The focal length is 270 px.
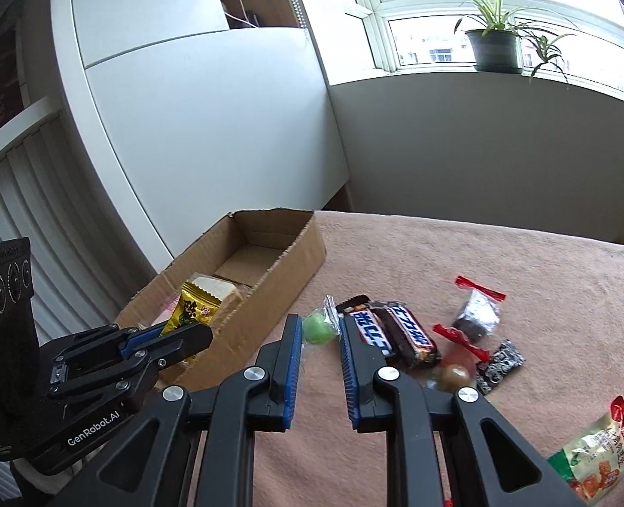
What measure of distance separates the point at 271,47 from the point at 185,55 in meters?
0.246

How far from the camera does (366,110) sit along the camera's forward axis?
0.672 metres

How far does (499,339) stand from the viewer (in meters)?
0.179

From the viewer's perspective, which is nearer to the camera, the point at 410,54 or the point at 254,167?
the point at 254,167

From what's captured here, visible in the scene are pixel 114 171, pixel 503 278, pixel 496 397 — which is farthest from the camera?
pixel 114 171

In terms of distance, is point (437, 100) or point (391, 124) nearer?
point (437, 100)

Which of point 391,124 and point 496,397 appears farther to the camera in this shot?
point 391,124

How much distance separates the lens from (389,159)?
2.402ft

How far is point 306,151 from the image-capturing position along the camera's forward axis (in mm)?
648

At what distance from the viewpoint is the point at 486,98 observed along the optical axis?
469 mm

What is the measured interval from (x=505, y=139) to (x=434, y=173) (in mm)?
242

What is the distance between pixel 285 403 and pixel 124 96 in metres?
0.427

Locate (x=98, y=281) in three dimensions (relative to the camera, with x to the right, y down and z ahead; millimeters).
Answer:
(-399, 51, 373)

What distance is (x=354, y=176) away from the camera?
839mm

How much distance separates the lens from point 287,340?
9.4 cm

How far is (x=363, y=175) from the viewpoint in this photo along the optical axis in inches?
32.19

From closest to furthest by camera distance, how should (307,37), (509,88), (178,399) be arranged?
1. (178,399)
2. (509,88)
3. (307,37)

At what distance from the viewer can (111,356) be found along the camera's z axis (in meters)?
0.122

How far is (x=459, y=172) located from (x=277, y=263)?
0.639 m

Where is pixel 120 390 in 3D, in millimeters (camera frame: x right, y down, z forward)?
(-83, 58, 80)

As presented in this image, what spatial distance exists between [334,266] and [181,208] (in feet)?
0.868

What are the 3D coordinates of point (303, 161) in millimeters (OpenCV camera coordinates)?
(-22, -232, 643)

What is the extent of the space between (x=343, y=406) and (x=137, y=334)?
6.20 inches
